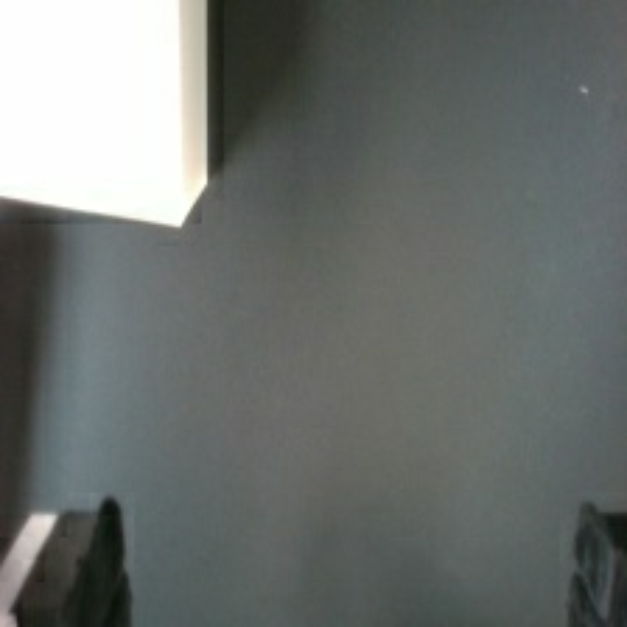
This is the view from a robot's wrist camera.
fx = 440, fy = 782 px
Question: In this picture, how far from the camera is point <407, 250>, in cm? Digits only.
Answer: 15.5

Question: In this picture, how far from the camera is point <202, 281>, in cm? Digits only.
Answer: 15.9

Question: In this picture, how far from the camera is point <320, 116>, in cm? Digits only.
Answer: 14.6

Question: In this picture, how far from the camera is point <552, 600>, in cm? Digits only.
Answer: 18.0

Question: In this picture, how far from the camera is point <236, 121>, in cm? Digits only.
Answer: 14.8

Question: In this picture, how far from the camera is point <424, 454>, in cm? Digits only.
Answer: 16.9

